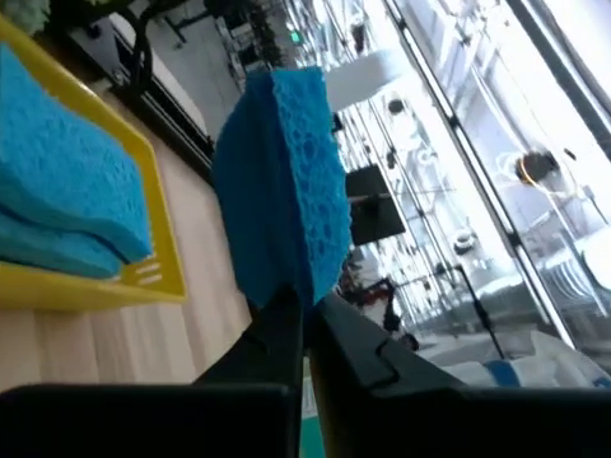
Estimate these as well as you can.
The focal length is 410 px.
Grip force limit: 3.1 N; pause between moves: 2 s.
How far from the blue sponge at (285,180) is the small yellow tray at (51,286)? About 0.10 meters, straight-line.
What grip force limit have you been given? 3.1 N
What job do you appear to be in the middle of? I seem to be moving a sponge into or out of a bin.
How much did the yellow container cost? I can't tell its price from a photo.
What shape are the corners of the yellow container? The yellow container's visible corner is rounded.
